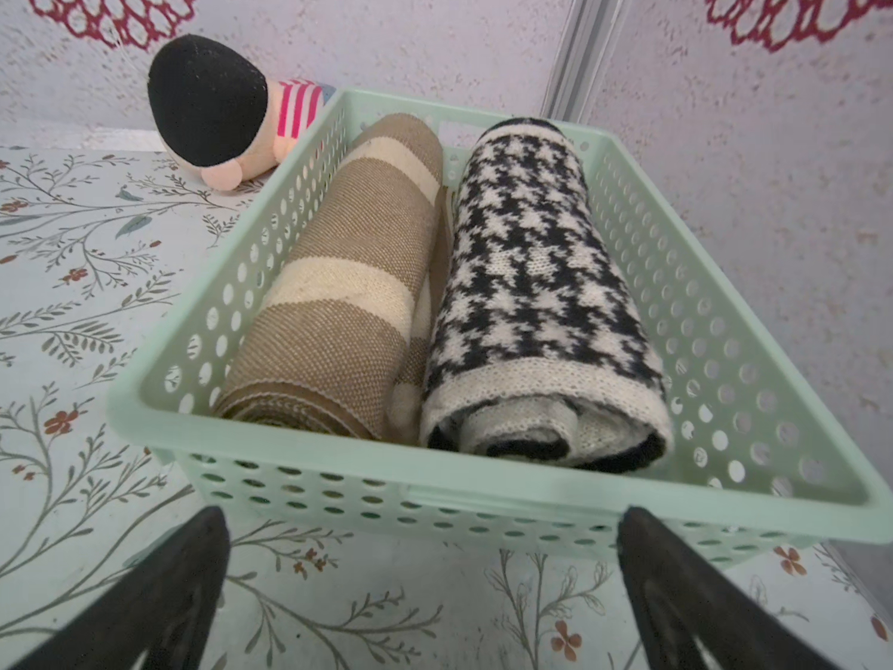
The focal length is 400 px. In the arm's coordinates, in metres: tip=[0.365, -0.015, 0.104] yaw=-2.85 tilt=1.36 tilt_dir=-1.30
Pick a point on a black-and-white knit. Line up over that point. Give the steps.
Black-and-white knit: pixel (543, 367)
Spot straight below the gripper: (400, 648)
Error right in the picture ≈ 0.045 m
Error up in the picture ≈ 0.063 m
Picture right, in the arm's axes = (cos(yaw), sin(yaw)) = (cos(-2.85), sin(-2.85)) = (-0.958, -0.287)
Picture up, in the arm's axes = (-sin(yaw), cos(yaw)) = (0.287, -0.958)
Move = error right × picture right + error up × picture up = 0.045 × (-0.958, -0.287) + 0.063 × (0.287, -0.958) = (-0.025, -0.073) m
Target = tip + move = (0.365, -0.015) + (-0.025, -0.073) = (0.340, -0.088) m
Length of the move = √((-0.025)² + (-0.073)²) = 0.077 m
Lined up before the move (within 0.02 m)? 0.077 ≥ 0.02, so no
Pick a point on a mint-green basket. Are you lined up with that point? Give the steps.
Mint-green basket: pixel (766, 477)
Spot straight below the gripper: (400, 648)
Error right in the picture ≈ 0.151 m
Error up in the picture ≈ 0.050 m
Picture right, in the arm's axes = (cos(yaw), sin(yaw)) = (cos(-2.85), sin(-2.85)) = (-0.958, -0.287)
Picture up, in the arm's axes = (-sin(yaw), cos(yaw)) = (0.287, -0.958)
Move = error right × picture right + error up × picture up = 0.151 × (-0.958, -0.287) + 0.050 × (0.287, -0.958) = (-0.130, -0.091) m
Target = tip + move = (0.365, -0.015) + (-0.130, -0.091) = (0.235, -0.106) m
Length of the move = √((-0.130)² + (-0.091)²) = 0.159 m
Lined up (within 0.02 m)? 0.159 ≥ 0.02, so no
